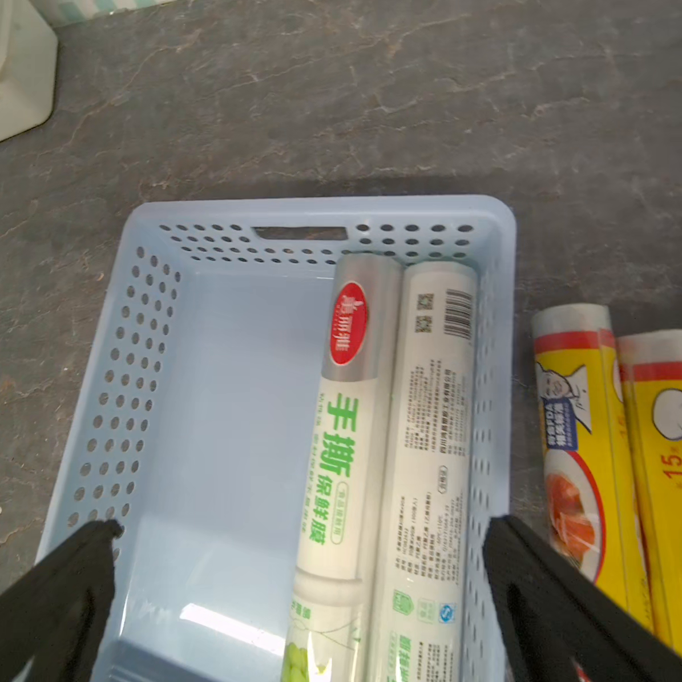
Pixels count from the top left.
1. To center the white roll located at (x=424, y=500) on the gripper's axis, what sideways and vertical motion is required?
right by 7.1 cm, down by 8.7 cm
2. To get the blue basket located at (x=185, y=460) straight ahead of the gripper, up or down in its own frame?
down
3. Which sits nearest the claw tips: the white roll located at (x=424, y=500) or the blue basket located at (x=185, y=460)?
the white roll
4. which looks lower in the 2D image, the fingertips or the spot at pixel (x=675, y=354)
the fingertips
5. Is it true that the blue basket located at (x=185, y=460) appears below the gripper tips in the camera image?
no
